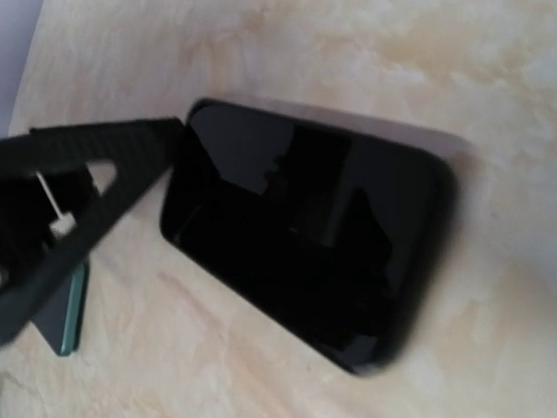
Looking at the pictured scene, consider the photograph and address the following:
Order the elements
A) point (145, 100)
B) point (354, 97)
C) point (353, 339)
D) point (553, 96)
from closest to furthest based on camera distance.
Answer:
point (553, 96), point (353, 339), point (354, 97), point (145, 100)

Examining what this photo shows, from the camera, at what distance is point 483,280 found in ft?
0.446

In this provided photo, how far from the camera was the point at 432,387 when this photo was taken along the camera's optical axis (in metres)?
0.142

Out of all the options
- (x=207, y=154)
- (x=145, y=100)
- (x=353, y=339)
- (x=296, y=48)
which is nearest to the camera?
(x=353, y=339)

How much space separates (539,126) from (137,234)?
0.712 ft

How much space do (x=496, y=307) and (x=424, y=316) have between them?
23 mm

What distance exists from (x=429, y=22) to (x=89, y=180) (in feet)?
0.605

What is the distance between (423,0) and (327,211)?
0.079 metres

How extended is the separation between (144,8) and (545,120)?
272 mm

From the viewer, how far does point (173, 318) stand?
0.803 feet

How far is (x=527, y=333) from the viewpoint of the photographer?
0.125m

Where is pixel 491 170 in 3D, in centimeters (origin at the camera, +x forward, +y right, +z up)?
(13.9, 6.0, 1.1)

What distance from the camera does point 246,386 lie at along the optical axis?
0.200 meters

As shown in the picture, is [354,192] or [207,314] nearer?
[354,192]

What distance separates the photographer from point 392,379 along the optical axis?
15.2 cm

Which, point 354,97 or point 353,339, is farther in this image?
point 354,97

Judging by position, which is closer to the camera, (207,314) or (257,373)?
(257,373)

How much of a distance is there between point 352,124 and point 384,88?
0.057 ft

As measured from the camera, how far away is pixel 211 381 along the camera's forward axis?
217 mm

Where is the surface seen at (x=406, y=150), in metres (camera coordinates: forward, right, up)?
(0.153, 0.039, 0.018)

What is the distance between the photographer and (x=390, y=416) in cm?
15.1

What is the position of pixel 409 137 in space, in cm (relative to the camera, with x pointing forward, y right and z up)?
(16.0, 4.2, 2.3)

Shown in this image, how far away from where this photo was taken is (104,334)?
11.76 inches
